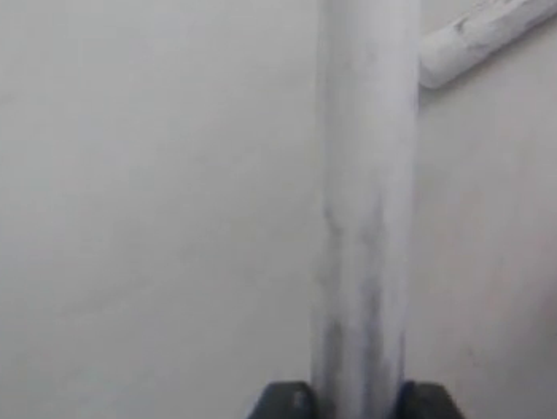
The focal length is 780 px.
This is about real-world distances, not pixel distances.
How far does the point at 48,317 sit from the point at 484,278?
0.446 feet

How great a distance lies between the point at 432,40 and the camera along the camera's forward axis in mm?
229

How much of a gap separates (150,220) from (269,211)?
3.7 cm

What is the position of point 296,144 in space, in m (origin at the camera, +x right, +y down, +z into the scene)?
(0.006, -0.020, 0.243)

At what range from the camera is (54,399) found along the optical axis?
251 mm

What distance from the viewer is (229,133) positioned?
0.25 meters

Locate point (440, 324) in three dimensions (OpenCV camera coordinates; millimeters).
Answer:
(50, 35, 237)

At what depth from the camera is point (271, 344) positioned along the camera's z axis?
0.798ft

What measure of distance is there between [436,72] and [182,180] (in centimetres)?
8.5

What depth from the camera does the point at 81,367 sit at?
25.1 cm

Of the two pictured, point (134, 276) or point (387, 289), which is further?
point (134, 276)

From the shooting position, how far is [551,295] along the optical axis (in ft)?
0.77

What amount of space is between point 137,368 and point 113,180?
0.193 ft

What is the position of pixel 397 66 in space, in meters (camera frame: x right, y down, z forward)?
(0.017, -0.021, 0.115)

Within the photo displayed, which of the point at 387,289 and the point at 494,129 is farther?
the point at 494,129

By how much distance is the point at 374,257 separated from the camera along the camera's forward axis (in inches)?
4.62

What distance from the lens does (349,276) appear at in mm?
118

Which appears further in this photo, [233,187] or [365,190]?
[233,187]

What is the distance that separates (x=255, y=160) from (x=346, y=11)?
5.21 inches

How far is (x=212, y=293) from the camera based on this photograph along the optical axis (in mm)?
246

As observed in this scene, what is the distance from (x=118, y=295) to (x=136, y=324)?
10mm
